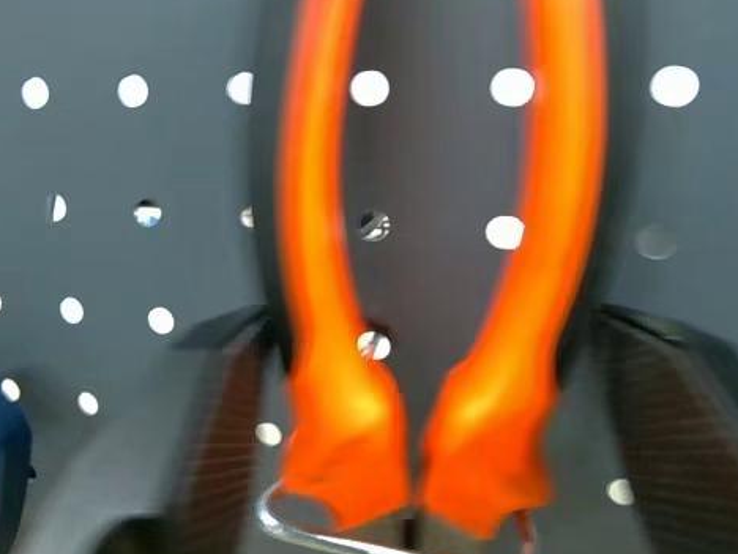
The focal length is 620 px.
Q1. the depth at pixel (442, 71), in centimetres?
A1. About 10.4 cm from the camera.

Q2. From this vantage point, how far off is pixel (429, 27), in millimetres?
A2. 102 mm, roughly.

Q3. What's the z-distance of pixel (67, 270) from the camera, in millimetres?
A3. Approximately 138 mm.

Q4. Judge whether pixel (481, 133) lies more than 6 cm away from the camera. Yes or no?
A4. Yes.

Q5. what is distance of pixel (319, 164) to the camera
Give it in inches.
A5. Approximately 3.4 in.

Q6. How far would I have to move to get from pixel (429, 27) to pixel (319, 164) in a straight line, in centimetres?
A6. Roughly 3.5 cm.

